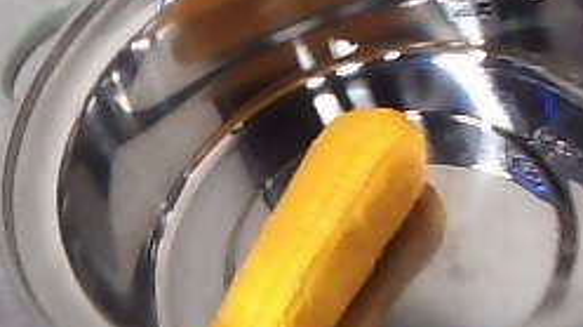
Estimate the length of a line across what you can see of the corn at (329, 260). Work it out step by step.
Real size ≈ 4.3 cm
Opposite edges: (266, 217), (365, 285)
Size in the image = √((365 - 266)² + (285 - 217)²) = 120 px
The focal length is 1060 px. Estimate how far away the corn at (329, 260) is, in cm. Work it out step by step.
Distance from the camera = focal length · real size / size in the image = 1060 · 4.3 / 120 = 38.0 cm
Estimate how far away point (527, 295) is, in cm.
38.4
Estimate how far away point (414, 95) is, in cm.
42.4
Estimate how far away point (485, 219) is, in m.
0.41
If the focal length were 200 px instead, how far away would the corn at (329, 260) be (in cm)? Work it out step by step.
Distance from the camera = focal length · real size / size in the image = 200 · 4.3 / 120 = 7.2 cm
